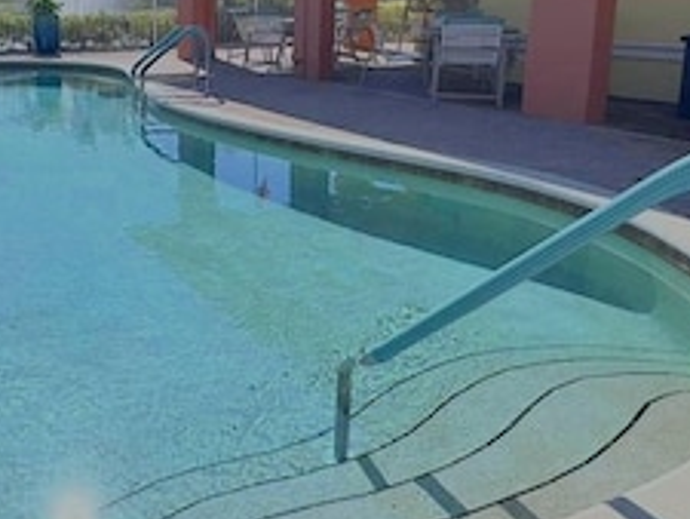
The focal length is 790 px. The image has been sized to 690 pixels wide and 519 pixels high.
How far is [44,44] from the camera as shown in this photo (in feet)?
53.3

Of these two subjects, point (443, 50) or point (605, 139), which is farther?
point (443, 50)

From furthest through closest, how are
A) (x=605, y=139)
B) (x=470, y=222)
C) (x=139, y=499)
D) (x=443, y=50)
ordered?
(x=443, y=50) > (x=605, y=139) > (x=470, y=222) > (x=139, y=499)

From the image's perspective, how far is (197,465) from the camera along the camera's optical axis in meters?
3.28

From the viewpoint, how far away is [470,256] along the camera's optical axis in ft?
19.2

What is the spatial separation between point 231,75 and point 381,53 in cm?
302

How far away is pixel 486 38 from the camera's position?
9.57 metres

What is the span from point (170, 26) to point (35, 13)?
374 centimetres

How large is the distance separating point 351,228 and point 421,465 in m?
3.13

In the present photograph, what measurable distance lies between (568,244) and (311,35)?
32.2 feet

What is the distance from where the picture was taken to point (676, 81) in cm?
1003

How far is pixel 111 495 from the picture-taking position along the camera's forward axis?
302cm

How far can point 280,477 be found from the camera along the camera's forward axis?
3265 millimetres

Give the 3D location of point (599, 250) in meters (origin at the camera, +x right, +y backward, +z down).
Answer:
(1.54, -5.71, -0.10)

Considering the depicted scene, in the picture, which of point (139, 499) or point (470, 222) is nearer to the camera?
point (139, 499)

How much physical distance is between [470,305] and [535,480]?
0.69 meters

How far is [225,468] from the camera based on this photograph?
3.28 m

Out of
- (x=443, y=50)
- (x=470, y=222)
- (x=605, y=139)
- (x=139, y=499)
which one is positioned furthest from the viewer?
(x=443, y=50)

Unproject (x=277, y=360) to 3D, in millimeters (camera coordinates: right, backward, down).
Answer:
(-389, -4201, 510)

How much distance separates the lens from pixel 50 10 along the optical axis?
16.1 metres

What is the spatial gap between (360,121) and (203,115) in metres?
1.84

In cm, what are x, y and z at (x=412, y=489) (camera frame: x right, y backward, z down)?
(20, -323, 84)

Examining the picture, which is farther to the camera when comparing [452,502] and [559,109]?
[559,109]
